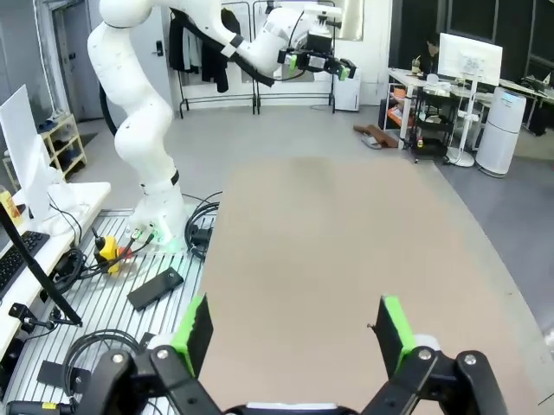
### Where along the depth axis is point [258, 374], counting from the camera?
17.0 in

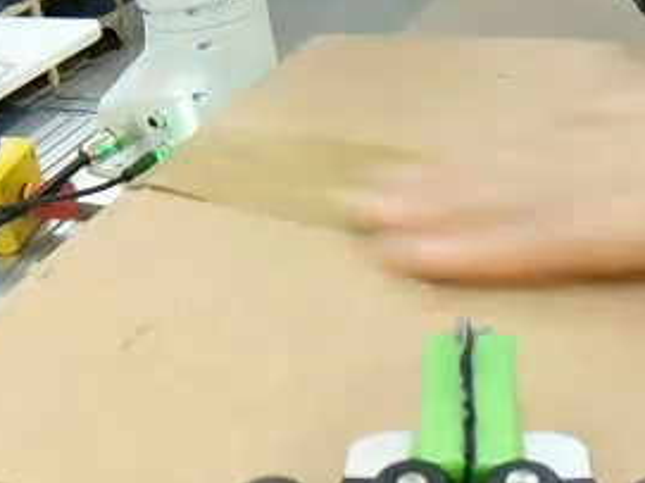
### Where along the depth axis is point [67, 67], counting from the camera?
129.5 in

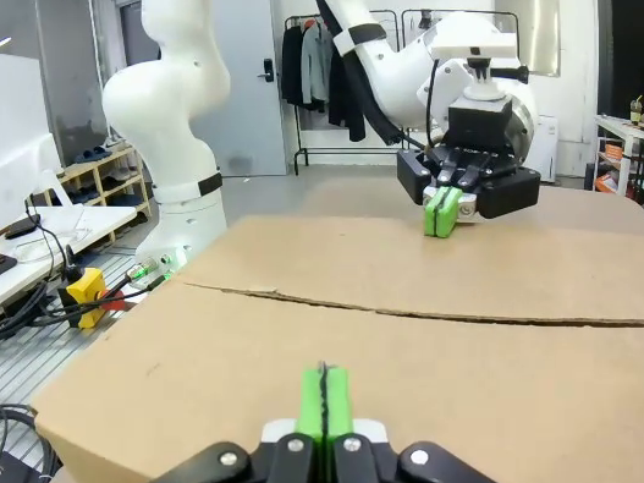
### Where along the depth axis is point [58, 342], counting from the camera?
24.5 in

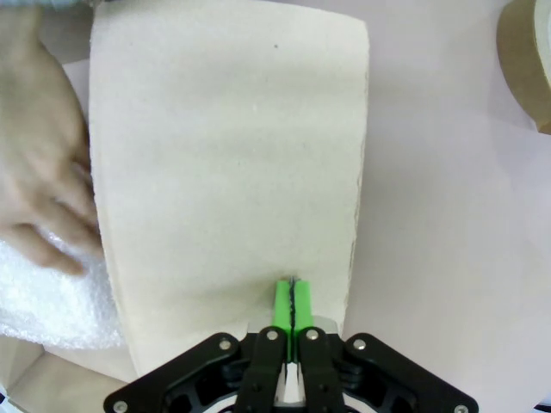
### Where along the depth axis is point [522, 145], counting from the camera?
7.0 in

